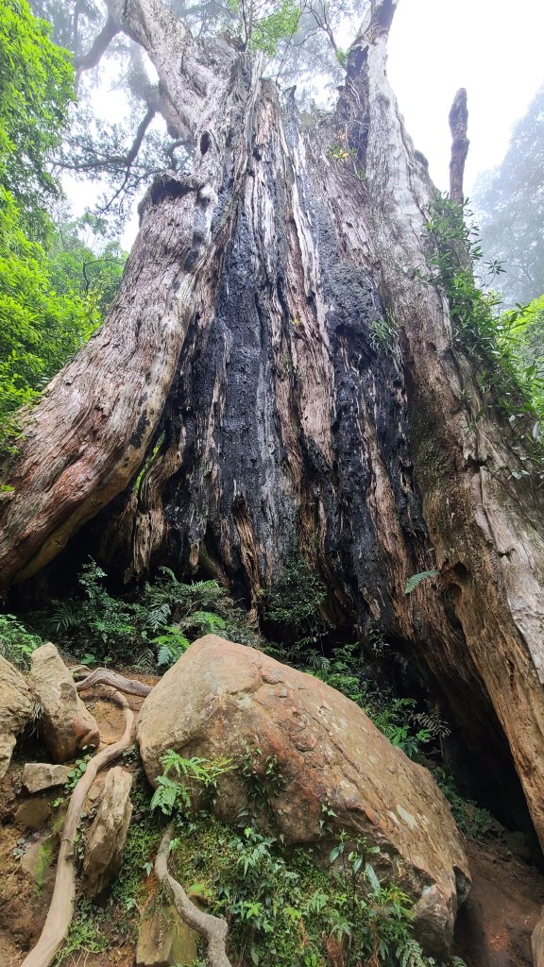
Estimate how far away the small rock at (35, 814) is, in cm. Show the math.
Endpoints: (14, 814), (51, 814)
Real span ≈ 21.4 cm
Span in the image = 51 - 14 = 37 px
Focal length ≈ 430 px
Depth = focal length · real span / span in the image = 430 · 21.4 / 37 = 248.7 cm
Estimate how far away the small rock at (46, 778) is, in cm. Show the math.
Endpoints: (21, 778), (68, 778)
Real span ≈ 28.2 cm
Span in the image = 68 - 21 = 47 px
Depth = focal length · real span / span in the image = 430 · 28.2 / 47 = 258.0 cm
